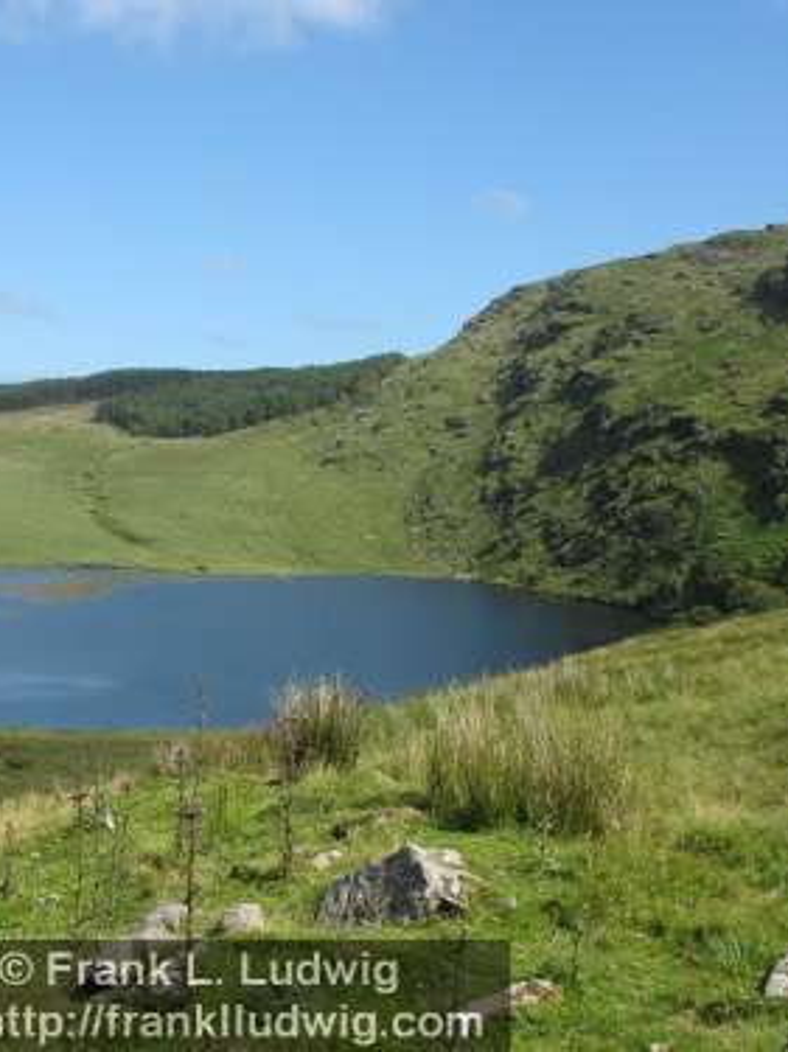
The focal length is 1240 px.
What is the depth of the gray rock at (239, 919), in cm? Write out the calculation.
Edge pixels: (215, 922), (266, 919)
Physical size ≈ 37.1 cm
Size in pixels = √((266 − 215)² + (922 − 919)²) = 51 px
Depth = focal length × physical size ÷ size in pixels = 1240 × 37.1 ÷ 51 = 902.0 cm
